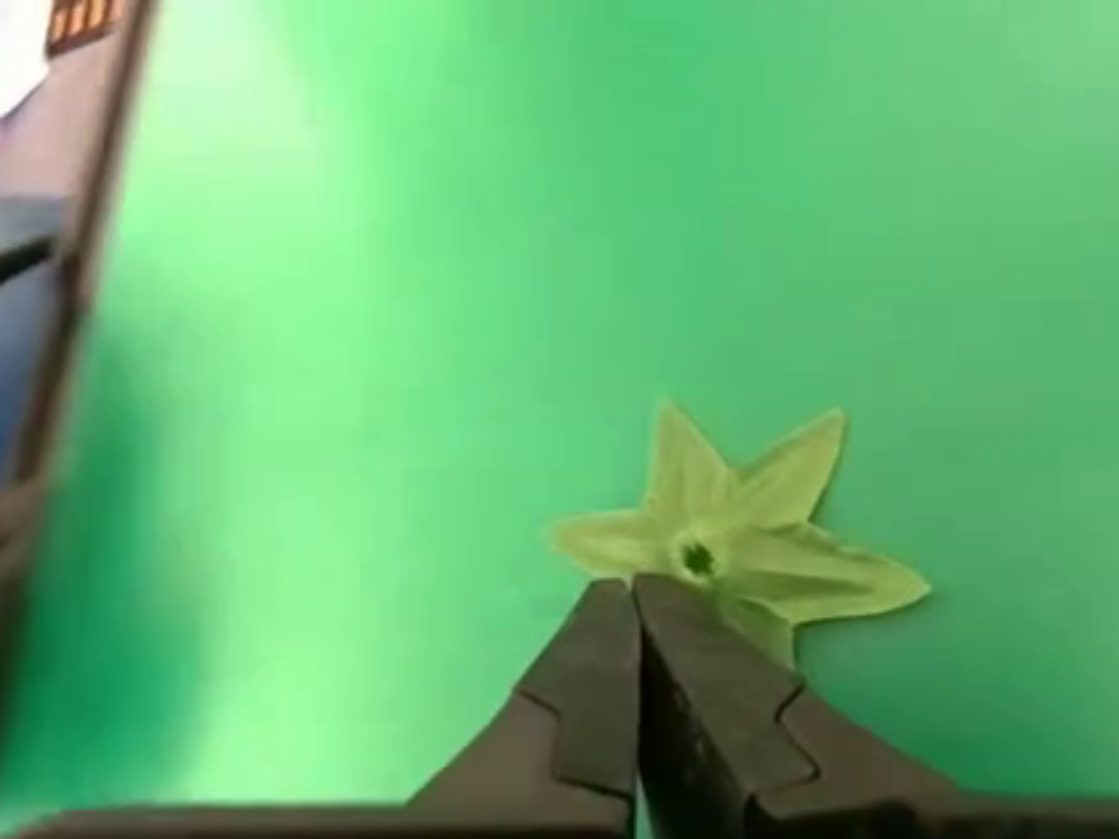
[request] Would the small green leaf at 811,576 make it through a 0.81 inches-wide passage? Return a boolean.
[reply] True
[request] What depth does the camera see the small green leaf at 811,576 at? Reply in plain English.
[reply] In this image, the depth of the small green leaf at 811,576 is roughly 4.2 inches.
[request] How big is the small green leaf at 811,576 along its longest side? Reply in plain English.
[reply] From one end to the other, the small green leaf at 811,576 is roughly 0.8 inches.
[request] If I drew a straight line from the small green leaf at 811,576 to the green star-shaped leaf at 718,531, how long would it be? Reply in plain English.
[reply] Measured in 3D, the distance from the small green leaf at 811,576 to the green star-shaped leaf at 718,531 is 0.5 inches.
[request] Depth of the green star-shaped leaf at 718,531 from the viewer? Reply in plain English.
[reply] Along the camera's viewing axis, the green star-shaped leaf at 718,531 is 4.4 inches out.
